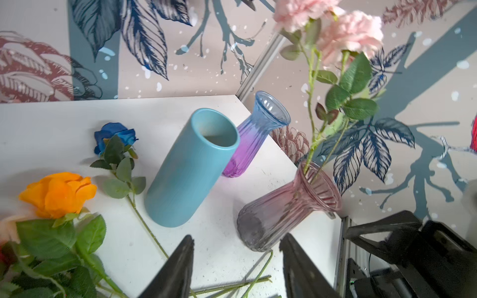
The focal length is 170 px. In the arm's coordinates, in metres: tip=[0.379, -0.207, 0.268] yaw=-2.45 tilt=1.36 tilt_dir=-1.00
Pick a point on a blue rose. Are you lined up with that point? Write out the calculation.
Blue rose: at (113, 135)
Going straight down, the gripper lands: below the picture
Offset right in the picture ~ -0.147 m
Offset up in the picture ~ 0.207 m
Picture right, in the arm's axes = (cos(yaw), sin(yaw)) = (cos(-2.45), sin(-2.45)) = (-0.770, -0.638)
Picture up, in the arm's axes = (-sin(yaw), cos(yaw)) = (0.638, -0.770)
Move = offset right * picture right + offset up * picture up = -0.147 * (-0.770, -0.638) + 0.207 * (0.638, -0.770) = (0.245, -0.066) m
Goal = tip + move = (0.379, -0.207) + (0.245, -0.066) = (0.624, -0.273) m
Length of the move = sqrt(0.245**2 + (-0.066)**2) = 0.254 m
Lined up (within 0.02 m)? 0.254 >= 0.02, so no
